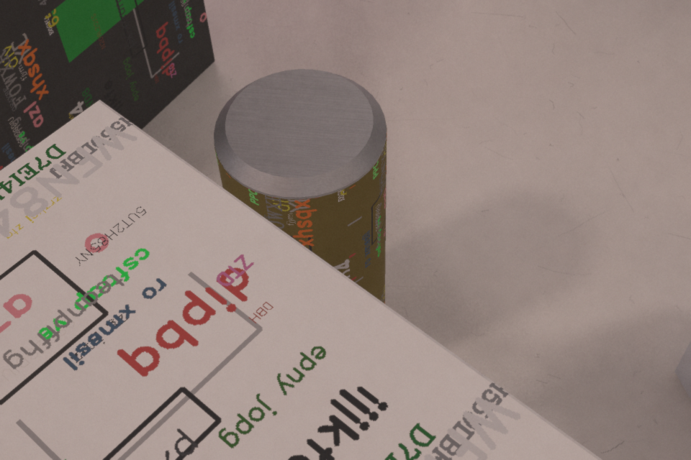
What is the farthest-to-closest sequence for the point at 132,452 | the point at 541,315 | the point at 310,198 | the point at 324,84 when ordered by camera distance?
the point at 541,315, the point at 324,84, the point at 310,198, the point at 132,452

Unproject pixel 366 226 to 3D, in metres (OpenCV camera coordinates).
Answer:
(0.007, -0.001, 0.302)

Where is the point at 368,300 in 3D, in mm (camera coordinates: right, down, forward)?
(4, 11, 150)

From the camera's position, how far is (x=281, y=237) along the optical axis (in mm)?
158

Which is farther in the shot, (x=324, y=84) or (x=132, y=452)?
(x=324, y=84)

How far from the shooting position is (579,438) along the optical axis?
36.7 cm

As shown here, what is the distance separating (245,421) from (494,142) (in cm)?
34.0

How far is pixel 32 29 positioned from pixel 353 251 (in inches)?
6.67

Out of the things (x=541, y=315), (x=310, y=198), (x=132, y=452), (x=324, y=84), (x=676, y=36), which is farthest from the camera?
(x=676, y=36)

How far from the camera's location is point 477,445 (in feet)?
0.443

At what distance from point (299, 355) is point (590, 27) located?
40.7cm

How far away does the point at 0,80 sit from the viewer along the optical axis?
375 millimetres

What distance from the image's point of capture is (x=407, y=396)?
0.459 feet

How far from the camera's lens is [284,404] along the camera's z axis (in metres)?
0.140

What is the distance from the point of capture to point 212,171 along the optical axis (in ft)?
1.488

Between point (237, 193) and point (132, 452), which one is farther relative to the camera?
point (237, 193)

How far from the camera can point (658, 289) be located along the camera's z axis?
16.02 inches

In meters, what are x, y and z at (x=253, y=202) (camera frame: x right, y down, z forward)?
(-0.028, -0.008, 0.284)

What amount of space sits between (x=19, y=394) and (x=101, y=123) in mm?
55

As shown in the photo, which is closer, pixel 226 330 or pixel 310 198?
pixel 226 330

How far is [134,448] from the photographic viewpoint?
0.447ft

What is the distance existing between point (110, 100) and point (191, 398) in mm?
322
